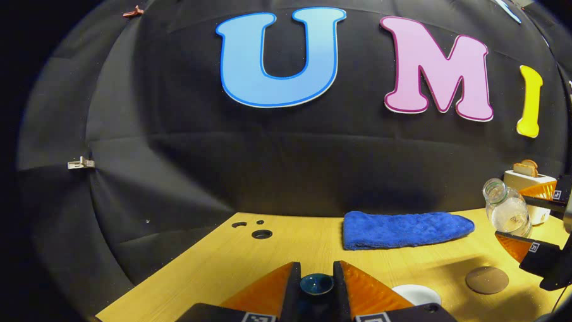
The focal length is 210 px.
The camera sees the folded blue towel at (x=404, y=229) at a depth of 40.2 cm.
The camera sees the dark blue teacup lid at (x=316, y=285) at a depth of 11.0 cm.
The camera sees the white teacup at (x=417, y=294) at a depth of 16.9 cm.
The camera sees the wooden table at (x=261, y=262) at a depth of 35.0 cm.
The camera sees pixel (x=257, y=119) at a depth of 46.6 cm.
The camera sees pixel (x=345, y=145) at a depth of 45.1 cm.
The camera sees pixel (x=260, y=154) at a depth of 50.3 cm.
